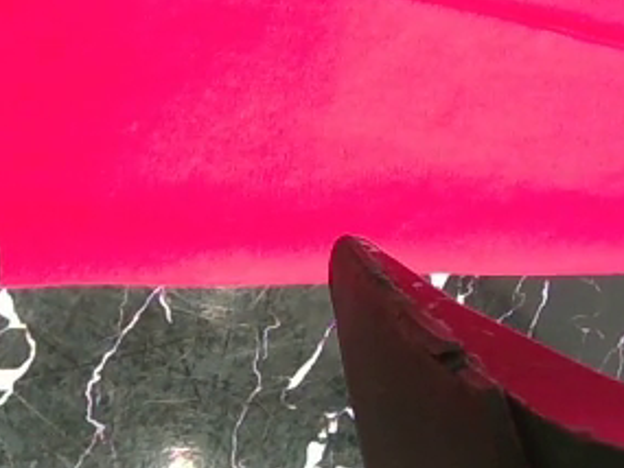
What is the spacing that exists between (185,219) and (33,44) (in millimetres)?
64

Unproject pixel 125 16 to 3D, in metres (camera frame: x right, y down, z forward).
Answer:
(-0.045, -0.052, 0.198)

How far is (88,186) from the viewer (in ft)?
0.691

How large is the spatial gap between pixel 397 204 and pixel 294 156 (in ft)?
0.141

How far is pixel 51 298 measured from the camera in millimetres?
225

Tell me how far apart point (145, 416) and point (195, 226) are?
6.6 centimetres

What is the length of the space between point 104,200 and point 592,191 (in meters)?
0.181

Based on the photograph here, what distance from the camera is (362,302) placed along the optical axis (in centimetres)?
13.4

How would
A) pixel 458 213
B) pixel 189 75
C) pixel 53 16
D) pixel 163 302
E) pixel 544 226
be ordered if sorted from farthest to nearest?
1. pixel 544 226
2. pixel 458 213
3. pixel 163 302
4. pixel 189 75
5. pixel 53 16

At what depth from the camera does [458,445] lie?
0.092m

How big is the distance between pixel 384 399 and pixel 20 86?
0.118 meters

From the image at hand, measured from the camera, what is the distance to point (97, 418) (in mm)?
250

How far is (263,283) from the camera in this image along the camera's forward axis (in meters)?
0.253

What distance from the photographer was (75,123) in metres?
0.202

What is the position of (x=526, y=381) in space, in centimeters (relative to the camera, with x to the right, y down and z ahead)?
(2.0, 1.4, 8.9)

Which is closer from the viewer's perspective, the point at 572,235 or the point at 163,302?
the point at 163,302

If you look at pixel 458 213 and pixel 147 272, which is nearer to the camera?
pixel 147 272

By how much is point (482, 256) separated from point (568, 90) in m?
0.061

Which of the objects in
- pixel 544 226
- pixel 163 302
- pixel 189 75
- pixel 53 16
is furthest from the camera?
pixel 544 226

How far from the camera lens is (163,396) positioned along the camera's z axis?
260 mm

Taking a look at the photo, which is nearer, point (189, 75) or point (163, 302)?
point (189, 75)

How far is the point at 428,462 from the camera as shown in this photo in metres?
0.103

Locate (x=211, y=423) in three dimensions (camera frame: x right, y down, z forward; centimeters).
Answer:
(-3.2, 5.9, 27.5)
